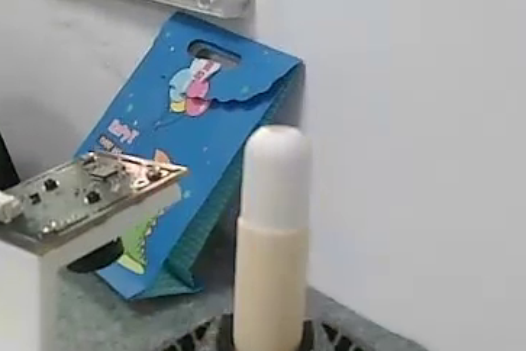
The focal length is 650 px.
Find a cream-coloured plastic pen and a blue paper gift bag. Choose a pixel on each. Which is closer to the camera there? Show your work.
Cream-coloured plastic pen: pixel (270, 279), depth: about 11.7 cm
Blue paper gift bag: pixel (189, 148), depth: about 59.7 cm
Compare the depths: 11.7 < 59.7
Closer to the camera: cream-coloured plastic pen
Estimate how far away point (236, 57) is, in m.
0.608
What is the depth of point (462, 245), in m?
0.516
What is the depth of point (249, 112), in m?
0.579
